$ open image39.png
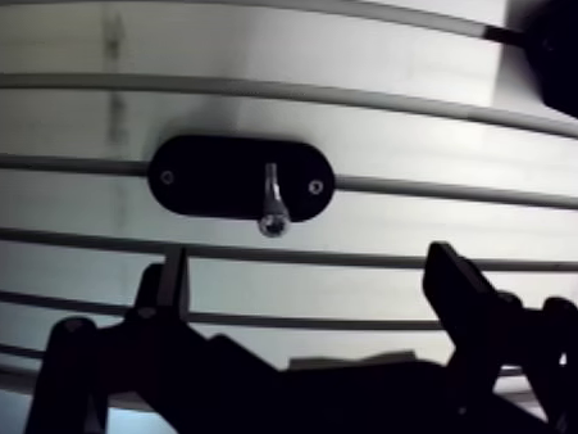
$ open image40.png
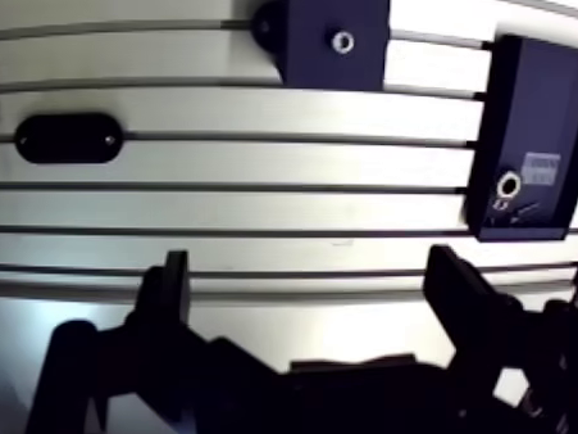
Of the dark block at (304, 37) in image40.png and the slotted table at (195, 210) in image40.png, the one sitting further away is the slotted table.
